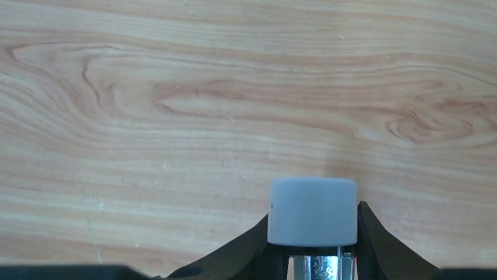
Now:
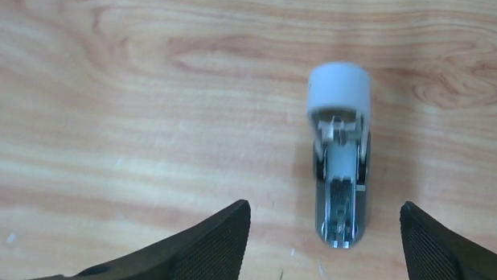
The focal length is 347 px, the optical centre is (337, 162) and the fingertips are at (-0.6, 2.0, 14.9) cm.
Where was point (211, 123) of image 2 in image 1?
[194, 163]
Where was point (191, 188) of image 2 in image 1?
[174, 228]
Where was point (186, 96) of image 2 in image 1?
[171, 138]
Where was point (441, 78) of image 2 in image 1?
[413, 114]
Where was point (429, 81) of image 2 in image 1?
[402, 118]
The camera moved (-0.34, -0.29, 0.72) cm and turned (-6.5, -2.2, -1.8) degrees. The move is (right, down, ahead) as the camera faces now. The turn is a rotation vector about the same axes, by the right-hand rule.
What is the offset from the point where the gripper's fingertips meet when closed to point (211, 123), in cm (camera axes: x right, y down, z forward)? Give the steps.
Match in image 1: (194, 163)
Lens distortion: small
Corrected for the turn = (194, 163) rotated by (6.5, 2.2, 1.8) degrees = (209, 119)
Parallax in y = 119 − 123 = -4 px, too small to triangulate
Depth ≈ 18.7 cm
Right of the camera = (x − centre x) × depth ÷ focal length = (211 − 337) × 18.7 ÷ 347 = -6.8 cm
Down from the camera = (y − centre y) × depth ÷ focal length = (123 − 162) × 18.7 ÷ 347 = -2.1 cm
From the fingertips = (right, down, depth) − fingertips = (-6.8, -2.1, 18.7) − (-0.6, 2.0, 14.9) = (-6.2, -4.1, 3.8) cm
Between the fingers? no
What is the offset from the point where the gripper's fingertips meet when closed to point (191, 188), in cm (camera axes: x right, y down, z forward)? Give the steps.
Match in image 1: (174, 228)
Lens distortion: small
Corrected for the turn = (174, 228) rotated by (6.5, 2.2, 1.8) degrees = (191, 182)
Parallax in y = 182 − 188 = -6 px, too small to triangulate
Depth ≈ 19.6 cm
Right of the camera = (x − centre x) × depth ÷ focal length = (191 − 337) × 19.6 ÷ 347 = -8.2 cm
Down from the camera = (y − centre y) × depth ÷ focal length = (188 − 162) × 19.6 ÷ 347 = 1.5 cm
From the fingertips = (right, down, depth) − fingertips = (-8.2, 1.5, 19.6) − (-0.6, 2.0, 14.9) = (-7.6, -0.5, 4.7) cm
Between the fingers? no
